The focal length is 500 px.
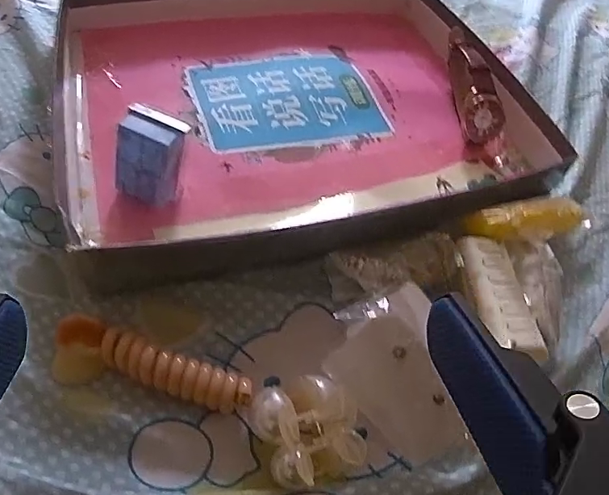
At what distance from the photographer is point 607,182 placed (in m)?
0.338

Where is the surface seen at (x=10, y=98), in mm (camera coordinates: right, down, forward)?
(-184, -90, 263)

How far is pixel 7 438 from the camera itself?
164mm

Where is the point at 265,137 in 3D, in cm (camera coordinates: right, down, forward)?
(-2.2, -6.4, 28.6)

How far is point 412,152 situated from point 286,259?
125 mm

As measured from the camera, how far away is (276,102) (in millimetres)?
304

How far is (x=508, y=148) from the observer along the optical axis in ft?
1.096

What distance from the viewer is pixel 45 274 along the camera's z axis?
0.207m

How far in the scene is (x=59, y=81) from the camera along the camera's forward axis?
0.241 metres

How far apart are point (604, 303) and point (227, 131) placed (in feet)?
0.834

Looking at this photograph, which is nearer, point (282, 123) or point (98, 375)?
point (98, 375)

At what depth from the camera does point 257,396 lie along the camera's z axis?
0.191 metres

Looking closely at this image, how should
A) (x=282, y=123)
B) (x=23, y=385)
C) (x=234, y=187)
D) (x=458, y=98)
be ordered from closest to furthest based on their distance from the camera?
(x=23, y=385) → (x=234, y=187) → (x=282, y=123) → (x=458, y=98)

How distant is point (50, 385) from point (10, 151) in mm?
142

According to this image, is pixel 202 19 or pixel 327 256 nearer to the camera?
pixel 327 256

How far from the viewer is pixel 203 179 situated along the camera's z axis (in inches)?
10.24

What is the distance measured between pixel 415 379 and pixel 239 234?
0.093 metres

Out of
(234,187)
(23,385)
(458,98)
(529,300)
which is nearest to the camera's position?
(23,385)

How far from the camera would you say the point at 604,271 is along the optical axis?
0.935 ft

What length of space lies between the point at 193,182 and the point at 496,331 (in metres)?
0.169

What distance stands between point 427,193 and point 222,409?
17.3 cm

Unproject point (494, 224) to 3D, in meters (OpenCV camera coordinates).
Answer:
(0.097, -0.009, 0.241)

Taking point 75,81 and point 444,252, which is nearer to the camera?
point 444,252
